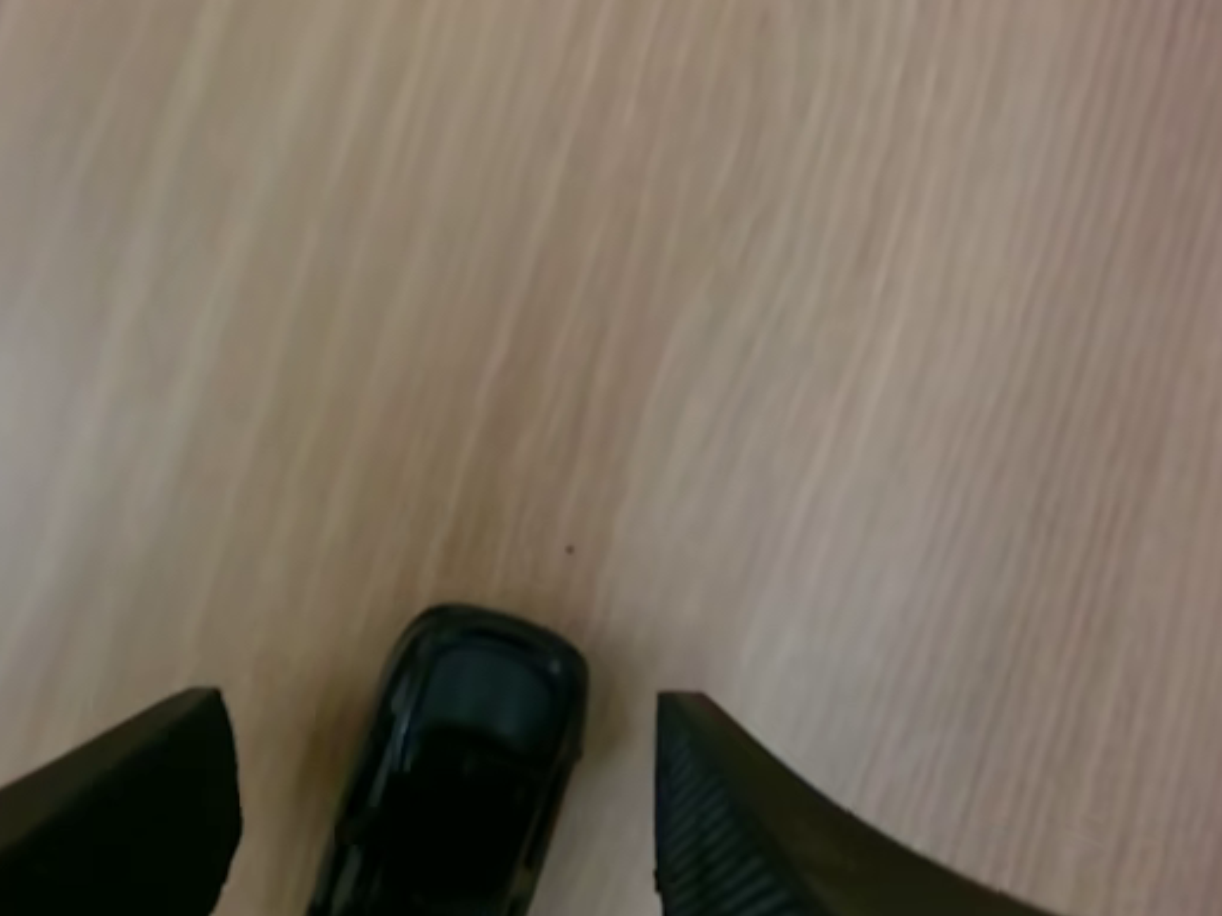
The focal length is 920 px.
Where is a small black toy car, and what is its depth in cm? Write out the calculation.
Position in the image: (473, 743)
Edges: (342, 808), (537, 870)
Size in pixels = √((537 - 342)² + (870 - 808)²) = 205 px
Physical size ≈ 2.6 cm
Depth = focal length × physical size / size in pixels = 920 × 2.6 / 205 = 11.7 cm
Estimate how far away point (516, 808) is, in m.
0.117
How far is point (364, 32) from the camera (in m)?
0.132
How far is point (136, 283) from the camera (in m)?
0.129
